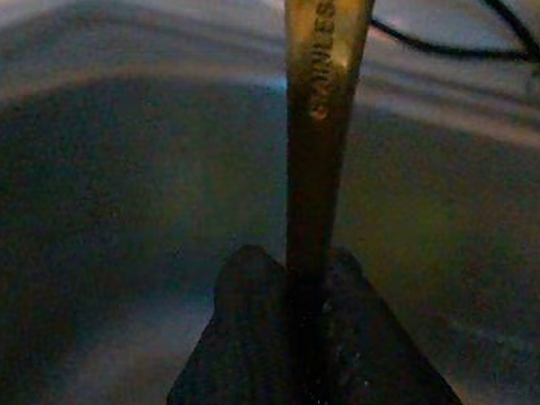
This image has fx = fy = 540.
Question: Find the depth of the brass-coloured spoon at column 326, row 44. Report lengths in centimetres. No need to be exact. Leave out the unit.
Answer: 6

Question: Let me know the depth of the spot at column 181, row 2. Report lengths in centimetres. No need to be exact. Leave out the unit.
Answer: 31

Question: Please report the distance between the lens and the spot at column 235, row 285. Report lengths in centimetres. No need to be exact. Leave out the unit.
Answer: 8

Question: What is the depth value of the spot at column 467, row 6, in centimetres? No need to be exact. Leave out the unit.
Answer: 29

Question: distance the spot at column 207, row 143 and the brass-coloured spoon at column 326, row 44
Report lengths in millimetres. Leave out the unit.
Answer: 194

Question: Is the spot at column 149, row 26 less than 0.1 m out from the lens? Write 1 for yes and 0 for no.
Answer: 0

